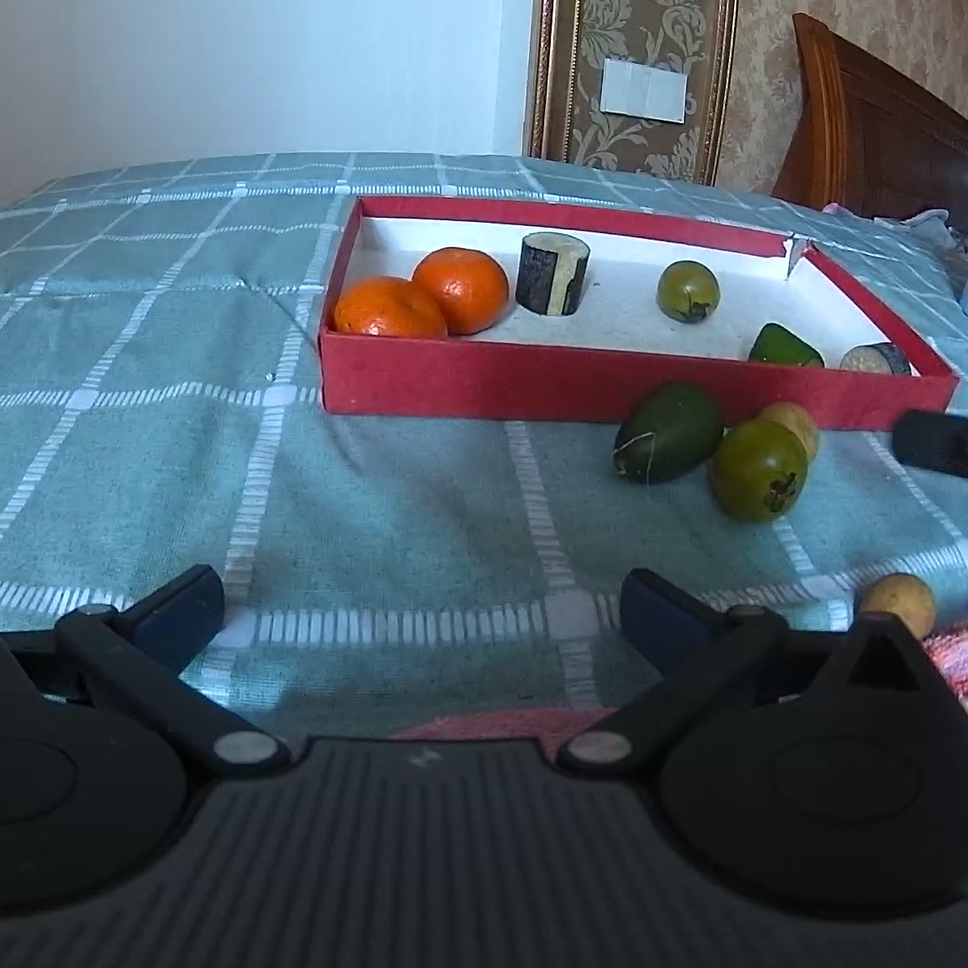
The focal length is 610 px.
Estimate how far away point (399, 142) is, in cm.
84.0
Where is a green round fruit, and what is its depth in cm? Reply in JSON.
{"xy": [761, 465], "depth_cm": 16.8}
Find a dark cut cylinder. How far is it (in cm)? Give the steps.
Position in the image: (554, 260)
Edge pixels: (519, 268), (583, 280)
Size in the image = sqrt((583 - 519)^2 + (280 - 268)^2) = 65 px
True size: about 3.2 cm
Distance = focal length * true size / size in the image = 610 * 3.2 / 65 = 30.0 cm
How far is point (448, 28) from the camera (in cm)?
75.5
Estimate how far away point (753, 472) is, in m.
0.169
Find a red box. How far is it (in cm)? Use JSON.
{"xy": [505, 377], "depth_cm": 21.0}
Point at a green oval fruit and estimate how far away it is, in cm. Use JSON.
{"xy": [671, 432], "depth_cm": 18.6}
